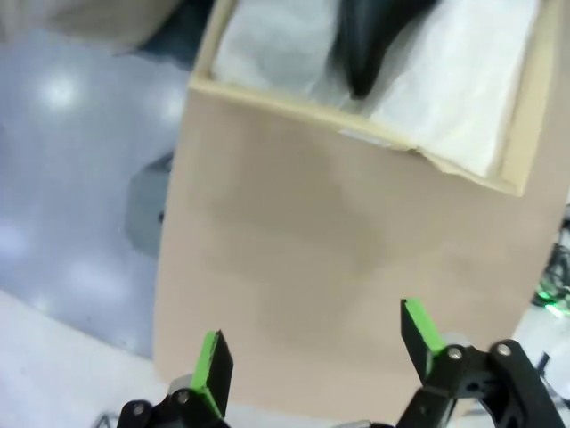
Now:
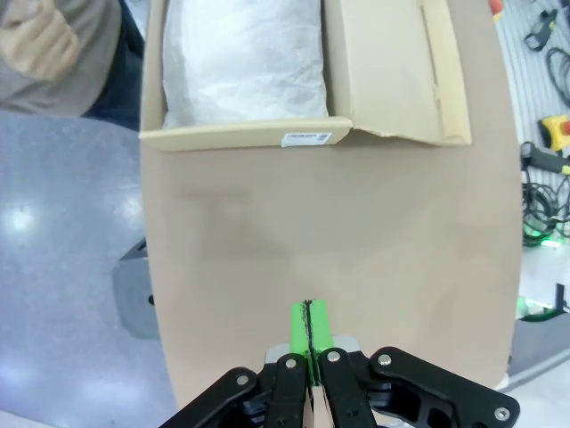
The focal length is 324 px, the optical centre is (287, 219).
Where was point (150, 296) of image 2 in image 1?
[161, 213]
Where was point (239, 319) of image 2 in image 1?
[237, 281]
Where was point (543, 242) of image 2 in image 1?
[548, 306]
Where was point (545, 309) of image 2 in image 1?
hidden
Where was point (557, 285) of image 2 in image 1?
[544, 354]
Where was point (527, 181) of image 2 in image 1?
[558, 242]
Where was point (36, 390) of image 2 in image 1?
[25, 266]
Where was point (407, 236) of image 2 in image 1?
[425, 259]
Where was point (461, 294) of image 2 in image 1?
[453, 330]
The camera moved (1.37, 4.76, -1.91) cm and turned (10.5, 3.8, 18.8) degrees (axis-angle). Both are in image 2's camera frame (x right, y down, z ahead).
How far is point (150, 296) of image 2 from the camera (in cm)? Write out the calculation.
Same point in image 1: (161, 213)
Lens distortion: too large to triangulate
Estimated depth: about 88.6 cm
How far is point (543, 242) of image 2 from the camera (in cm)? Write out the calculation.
Same point in image 1: (548, 306)
Lens distortion: too large to triangulate
Estimated depth: about 55.0 cm
